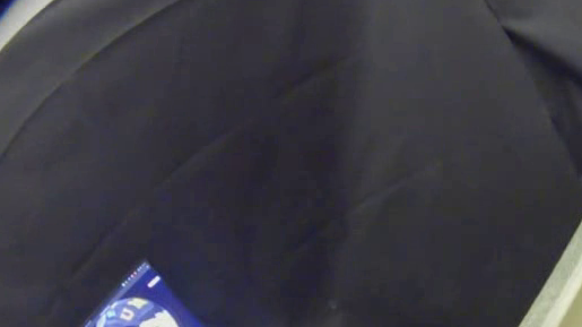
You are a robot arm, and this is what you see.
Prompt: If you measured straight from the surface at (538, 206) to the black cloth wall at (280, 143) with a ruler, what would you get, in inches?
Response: About 26.0 inches

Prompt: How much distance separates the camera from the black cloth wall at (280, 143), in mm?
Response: About 803 millimetres

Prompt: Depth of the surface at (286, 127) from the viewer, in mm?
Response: About 803 millimetres

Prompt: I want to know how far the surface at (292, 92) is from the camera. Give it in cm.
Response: About 80.5 centimetres

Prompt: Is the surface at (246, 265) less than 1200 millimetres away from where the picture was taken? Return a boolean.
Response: True

